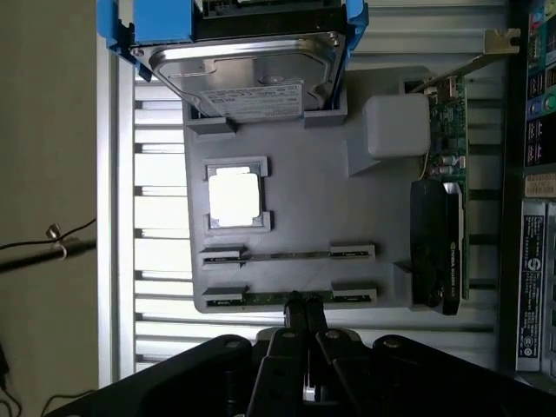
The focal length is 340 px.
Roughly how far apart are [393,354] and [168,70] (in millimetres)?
160

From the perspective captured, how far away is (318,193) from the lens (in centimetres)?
29.5

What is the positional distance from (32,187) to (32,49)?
491 millimetres

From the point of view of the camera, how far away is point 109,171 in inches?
12.53

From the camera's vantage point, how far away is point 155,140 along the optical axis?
0.315m

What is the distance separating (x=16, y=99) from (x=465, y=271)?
5.015ft

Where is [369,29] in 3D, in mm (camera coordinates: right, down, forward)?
(81, -160, 298)

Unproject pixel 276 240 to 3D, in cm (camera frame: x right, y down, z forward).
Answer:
(-0.1, 2.4, 30.0)

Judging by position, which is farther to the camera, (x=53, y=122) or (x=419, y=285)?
(x=53, y=122)

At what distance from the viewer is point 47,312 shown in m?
1.236

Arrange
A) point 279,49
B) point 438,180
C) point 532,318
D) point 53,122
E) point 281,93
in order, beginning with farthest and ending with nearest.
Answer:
1. point 53,122
2. point 532,318
3. point 438,180
4. point 281,93
5. point 279,49

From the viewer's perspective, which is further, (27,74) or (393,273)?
(27,74)

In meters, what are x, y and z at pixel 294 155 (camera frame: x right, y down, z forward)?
(0.014, -0.049, 0.296)

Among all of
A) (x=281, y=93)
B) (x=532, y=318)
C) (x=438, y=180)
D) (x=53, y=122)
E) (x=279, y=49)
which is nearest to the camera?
(x=279, y=49)

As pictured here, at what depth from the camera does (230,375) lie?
0.315 feet

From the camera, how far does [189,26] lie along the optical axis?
0.478 ft

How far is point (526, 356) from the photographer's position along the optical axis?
0.281 meters

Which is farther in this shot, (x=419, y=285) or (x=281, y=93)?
(x=419, y=285)

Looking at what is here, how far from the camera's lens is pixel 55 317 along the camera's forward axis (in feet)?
4.046

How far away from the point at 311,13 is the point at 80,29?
137.6cm

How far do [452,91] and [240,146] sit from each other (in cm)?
16.7

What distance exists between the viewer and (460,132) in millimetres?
217
